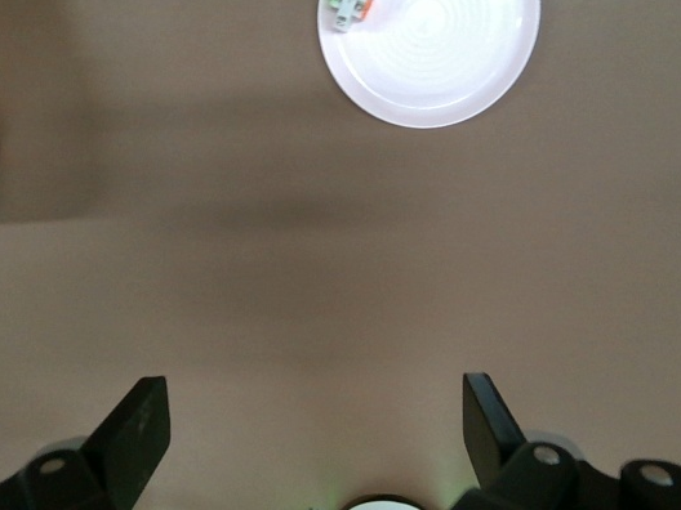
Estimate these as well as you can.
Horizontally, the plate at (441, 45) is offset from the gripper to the right.
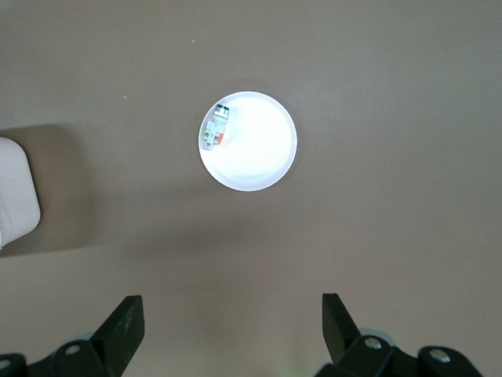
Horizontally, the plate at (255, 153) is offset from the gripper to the right.
